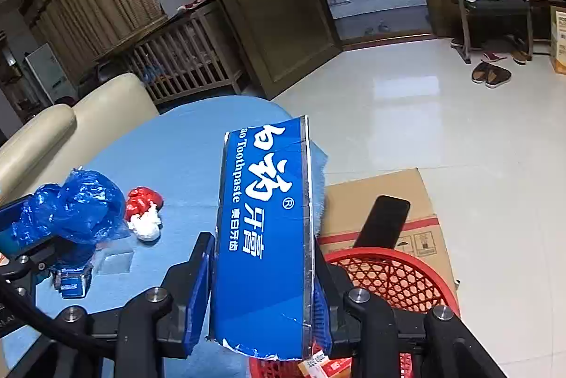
Operator: Verify: width of the blue toothpaste box located at (265,232) > 1 inch? Return a boolean.
Robot: true
Operator: How much distance separates the camera from the cardboard box located at (362,198)?
Robot: approx. 22.0 inches
Operator: How do the small red-and-white carton located at (322,370) and the blue toothpaste box located at (265,232) compare, which is closer to the camera?
Robot: the blue toothpaste box
